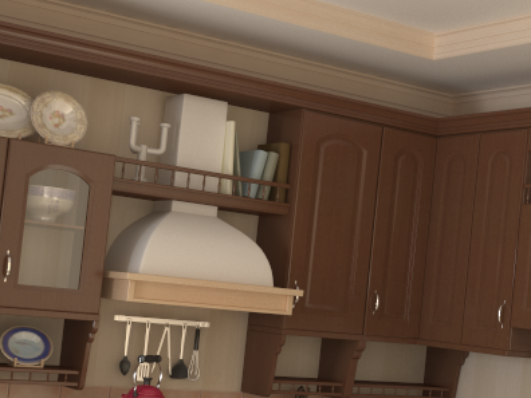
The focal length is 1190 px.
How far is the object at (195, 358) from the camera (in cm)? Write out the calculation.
Edges: (194, 328), (194, 380)
True size ~ 21.9 cm
Size in pixels = 380 - 328 = 52 px
Distance from the camera = focal length * true size / size in pixels = 1190 * 21.9 / 52 = 501.2 cm
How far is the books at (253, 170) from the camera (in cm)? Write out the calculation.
Edges: (253, 150), (253, 197)
True size ~ 20.0 cm
Size in pixels = 197 - 150 = 47 px
Distance from the camera = focal length * true size / size in pixels = 1190 * 20.0 / 47 = 506.4 cm
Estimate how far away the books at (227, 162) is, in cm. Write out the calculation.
Edges: (233, 120), (226, 194)
True size ~ 31.0 cm
Size in pixels = sqrt((233 - 226)**2 + (194 - 120)**2) = 74 px
Distance from the camera = focal length * true size / size in pixels = 1190 * 31.0 / 74 = 498.5 cm
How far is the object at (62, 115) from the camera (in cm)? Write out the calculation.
Edges: (30, 119), (87, 119)
True size ~ 21.2 cm
Size in pixels = 87 - 30 = 57 px
Distance from the camera = focal length * true size / size in pixels = 1190 * 21.2 / 57 = 442.6 cm
